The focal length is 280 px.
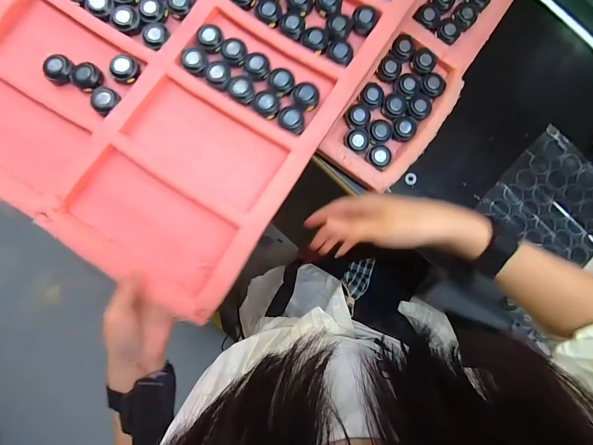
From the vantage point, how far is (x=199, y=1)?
0.315 meters

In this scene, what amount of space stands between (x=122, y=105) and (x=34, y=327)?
1.398 metres

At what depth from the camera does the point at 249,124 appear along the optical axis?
30.4 centimetres

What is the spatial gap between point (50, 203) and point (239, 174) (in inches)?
7.33

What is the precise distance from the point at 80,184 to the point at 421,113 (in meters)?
0.386

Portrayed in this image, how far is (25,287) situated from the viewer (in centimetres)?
117.8

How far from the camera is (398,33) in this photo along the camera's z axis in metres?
0.346

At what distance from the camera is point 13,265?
3.782ft

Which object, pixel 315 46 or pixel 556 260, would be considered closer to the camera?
pixel 556 260

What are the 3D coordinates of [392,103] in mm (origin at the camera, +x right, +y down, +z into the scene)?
(117, -144, 345)

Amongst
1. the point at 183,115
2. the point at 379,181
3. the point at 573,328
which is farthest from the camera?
the point at 379,181

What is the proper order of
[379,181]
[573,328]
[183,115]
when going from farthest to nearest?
[379,181], [183,115], [573,328]

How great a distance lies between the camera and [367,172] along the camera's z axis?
0.340 m

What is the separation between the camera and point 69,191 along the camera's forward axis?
0.284m

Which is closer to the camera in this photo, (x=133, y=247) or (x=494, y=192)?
(x=133, y=247)

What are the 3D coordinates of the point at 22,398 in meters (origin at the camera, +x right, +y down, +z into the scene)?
(-1.116, 0.716, 1.157)

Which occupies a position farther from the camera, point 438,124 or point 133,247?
point 438,124

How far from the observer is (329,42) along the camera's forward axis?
0.314 meters

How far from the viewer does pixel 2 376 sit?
113.1 cm

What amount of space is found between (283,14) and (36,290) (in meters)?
1.493

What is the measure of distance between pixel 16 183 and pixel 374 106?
0.394m

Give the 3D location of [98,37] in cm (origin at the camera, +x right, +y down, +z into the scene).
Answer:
(-21.6, -20.2, 31.1)

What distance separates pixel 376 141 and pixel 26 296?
5.025 feet
